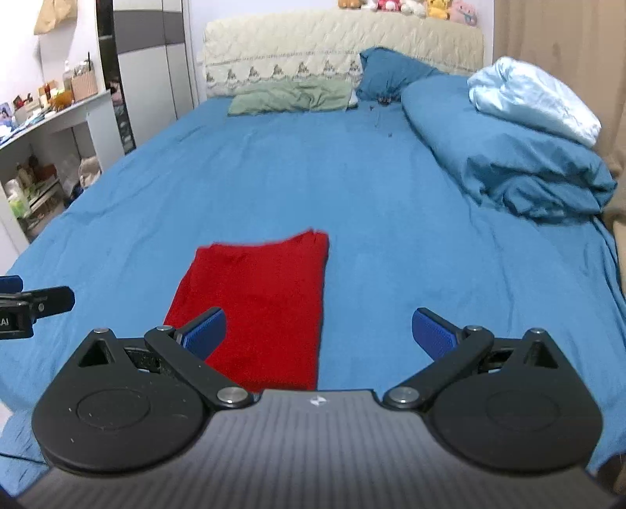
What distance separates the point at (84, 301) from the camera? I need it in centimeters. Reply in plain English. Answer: The point at (84, 301) sits 43.3 cm from the camera.
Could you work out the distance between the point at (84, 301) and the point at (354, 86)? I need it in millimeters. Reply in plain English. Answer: The direct distance between the point at (84, 301) and the point at (354, 86) works out to 1676 mm.
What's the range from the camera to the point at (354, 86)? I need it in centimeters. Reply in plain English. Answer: The distance between the lens and the point at (354, 86) is 151.5 cm.
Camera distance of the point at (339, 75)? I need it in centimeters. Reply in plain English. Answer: From the viewpoint of this photo, the point at (339, 75) is 149.5 cm away.
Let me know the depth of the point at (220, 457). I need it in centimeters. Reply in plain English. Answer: The point at (220, 457) has a depth from the camera of 4.1 cm.
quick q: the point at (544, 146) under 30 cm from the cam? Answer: no
